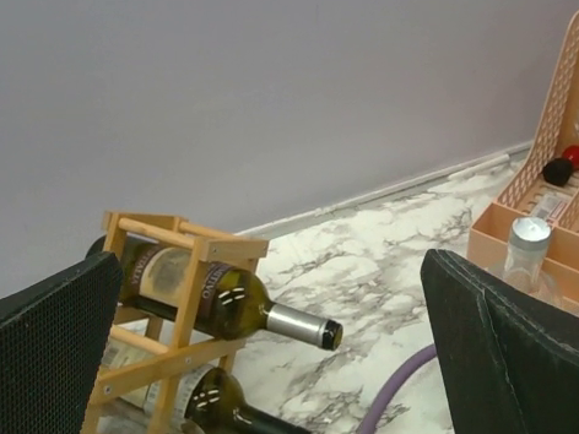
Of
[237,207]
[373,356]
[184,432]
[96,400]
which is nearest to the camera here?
[96,400]

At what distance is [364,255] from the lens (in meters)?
0.78

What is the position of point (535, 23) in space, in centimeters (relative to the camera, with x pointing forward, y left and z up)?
(78.6, -37.4, 29.4)

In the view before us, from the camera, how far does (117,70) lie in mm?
628

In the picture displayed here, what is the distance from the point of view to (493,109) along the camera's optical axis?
868 millimetres

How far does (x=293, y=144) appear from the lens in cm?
77.8

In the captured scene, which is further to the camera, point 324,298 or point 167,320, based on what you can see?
point 324,298

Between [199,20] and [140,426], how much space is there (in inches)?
17.51

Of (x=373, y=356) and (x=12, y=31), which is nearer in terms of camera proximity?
(x=12, y=31)

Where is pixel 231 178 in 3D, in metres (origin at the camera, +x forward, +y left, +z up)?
(0.780, 0.085, 0.057)

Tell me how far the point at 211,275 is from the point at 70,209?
0.997ft

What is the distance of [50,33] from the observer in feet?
1.90

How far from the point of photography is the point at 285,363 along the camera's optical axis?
661 millimetres

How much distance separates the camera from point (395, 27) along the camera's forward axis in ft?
2.34

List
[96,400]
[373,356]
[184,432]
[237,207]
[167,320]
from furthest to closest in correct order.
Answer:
1. [237,207]
2. [373,356]
3. [167,320]
4. [184,432]
5. [96,400]

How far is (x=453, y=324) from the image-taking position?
126 millimetres

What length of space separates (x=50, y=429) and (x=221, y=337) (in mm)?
431

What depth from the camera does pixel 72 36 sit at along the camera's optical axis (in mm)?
588

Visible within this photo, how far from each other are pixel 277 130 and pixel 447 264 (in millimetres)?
640

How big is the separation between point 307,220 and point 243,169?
14.1 centimetres

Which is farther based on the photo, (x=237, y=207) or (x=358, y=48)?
(x=237, y=207)

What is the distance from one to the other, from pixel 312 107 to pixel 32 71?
1.176 ft

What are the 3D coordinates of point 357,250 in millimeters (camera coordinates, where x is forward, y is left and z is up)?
(788, -101, -49)
